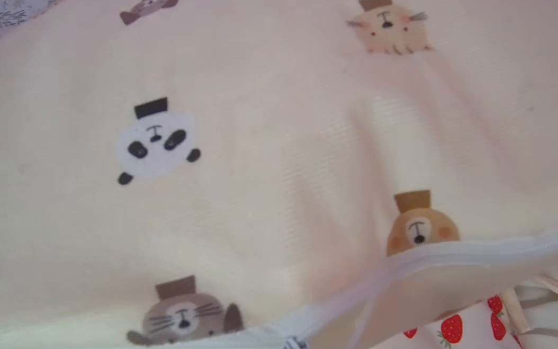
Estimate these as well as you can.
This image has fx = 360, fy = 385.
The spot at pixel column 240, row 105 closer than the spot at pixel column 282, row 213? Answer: No
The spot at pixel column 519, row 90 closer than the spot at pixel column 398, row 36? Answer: Yes
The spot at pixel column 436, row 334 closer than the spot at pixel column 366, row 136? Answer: No
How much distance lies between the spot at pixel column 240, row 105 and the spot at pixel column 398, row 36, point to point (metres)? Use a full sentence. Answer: A string stretched from the spot at pixel column 240, row 105 to the spot at pixel column 398, row 36 would measure 0.076m.
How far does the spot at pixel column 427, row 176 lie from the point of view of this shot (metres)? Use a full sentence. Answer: Measured from the camera, the spot at pixel column 427, row 176 is 0.121m away.
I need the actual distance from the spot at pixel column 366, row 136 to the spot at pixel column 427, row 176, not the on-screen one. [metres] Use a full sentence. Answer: The distance from the spot at pixel column 366, row 136 to the spot at pixel column 427, row 176 is 0.025m.
